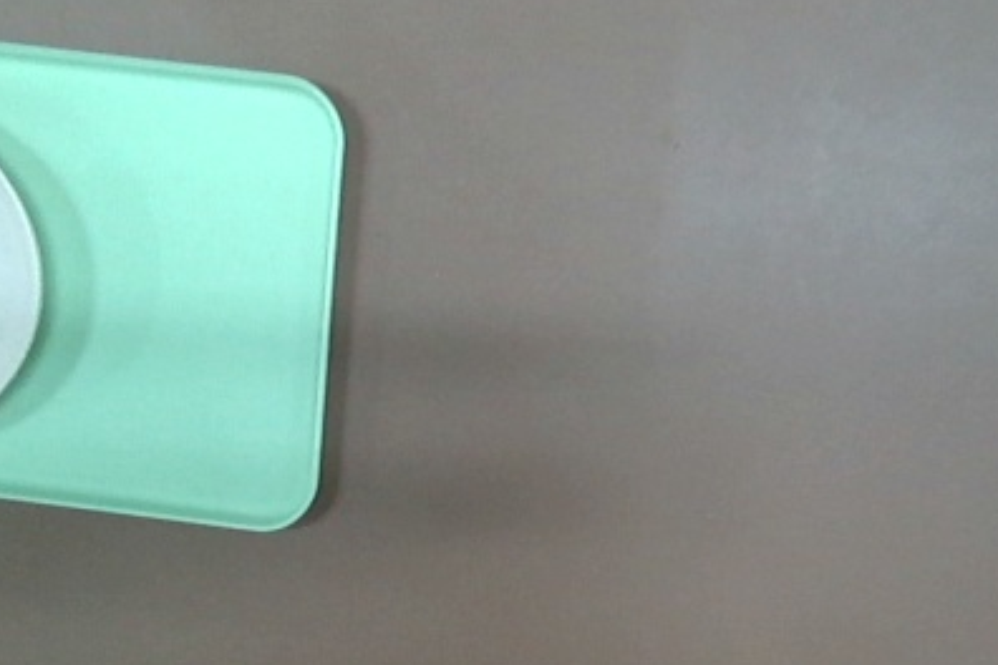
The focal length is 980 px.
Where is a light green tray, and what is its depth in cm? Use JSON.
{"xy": [180, 187], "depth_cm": 55.9}
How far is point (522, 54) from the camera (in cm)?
54.6
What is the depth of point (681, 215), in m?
0.555
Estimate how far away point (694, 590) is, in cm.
58.4
